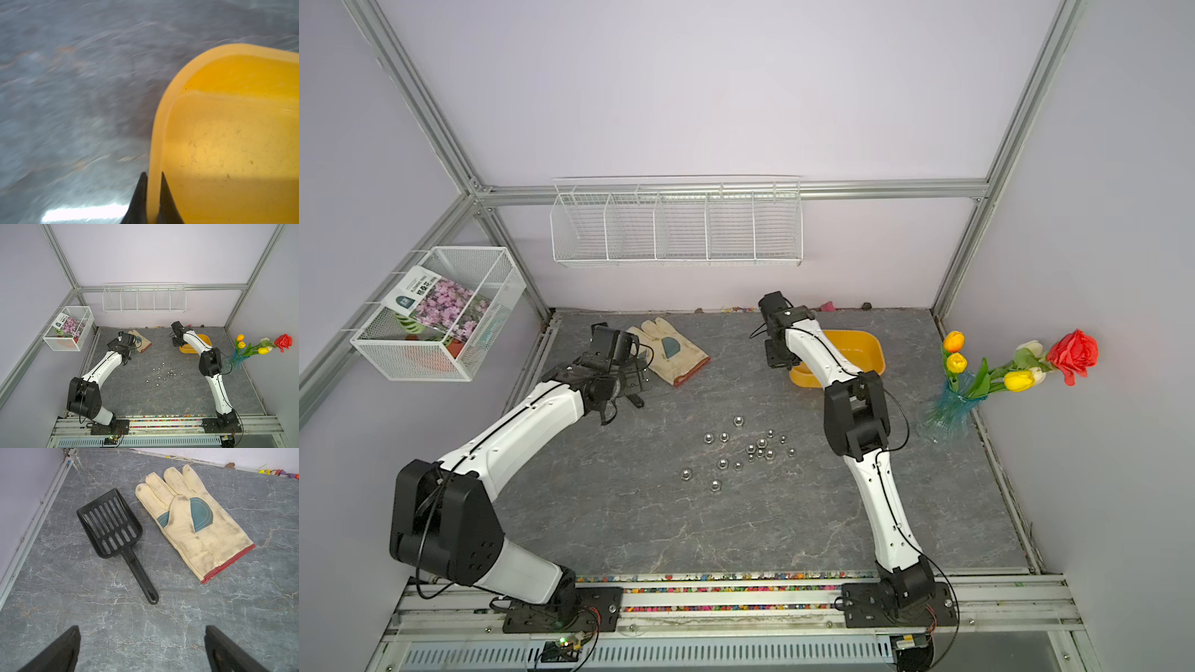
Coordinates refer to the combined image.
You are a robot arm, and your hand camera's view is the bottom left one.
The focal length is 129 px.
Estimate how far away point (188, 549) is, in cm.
24.9
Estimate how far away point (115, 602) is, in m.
0.247
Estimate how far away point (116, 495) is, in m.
0.268
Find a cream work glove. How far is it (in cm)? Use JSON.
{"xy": [193, 522], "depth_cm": 26.9}
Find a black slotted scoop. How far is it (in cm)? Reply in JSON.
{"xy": [112, 526], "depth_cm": 28.4}
